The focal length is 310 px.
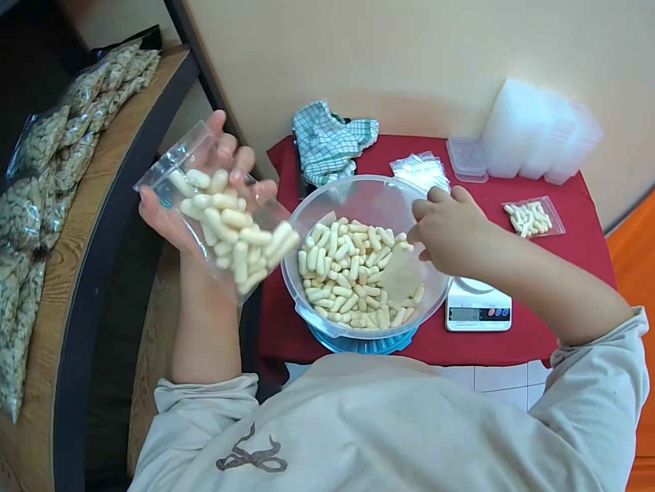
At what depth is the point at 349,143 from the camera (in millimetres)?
614

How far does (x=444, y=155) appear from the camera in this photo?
0.646 m

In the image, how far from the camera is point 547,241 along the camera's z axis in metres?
0.548

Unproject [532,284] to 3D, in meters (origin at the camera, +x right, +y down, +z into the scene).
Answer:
(0.189, 0.035, 0.236)

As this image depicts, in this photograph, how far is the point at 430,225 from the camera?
1.005 feet

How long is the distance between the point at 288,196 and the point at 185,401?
446 mm

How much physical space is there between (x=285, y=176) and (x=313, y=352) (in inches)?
14.65

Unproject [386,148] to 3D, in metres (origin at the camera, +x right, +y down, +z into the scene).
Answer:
(0.134, -0.218, 0.665)

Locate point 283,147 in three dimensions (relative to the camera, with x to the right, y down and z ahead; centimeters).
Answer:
(-10.1, -23.0, 69.4)

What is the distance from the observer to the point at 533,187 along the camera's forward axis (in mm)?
619

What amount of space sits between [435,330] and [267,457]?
37.9cm

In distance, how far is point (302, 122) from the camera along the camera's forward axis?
0.643 metres

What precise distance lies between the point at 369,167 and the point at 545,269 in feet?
1.483

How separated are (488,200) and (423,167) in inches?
6.32

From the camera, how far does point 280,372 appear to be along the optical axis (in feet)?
1.869

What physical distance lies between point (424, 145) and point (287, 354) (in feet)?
1.747

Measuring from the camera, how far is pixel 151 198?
0.695ft

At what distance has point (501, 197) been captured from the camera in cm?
60.0
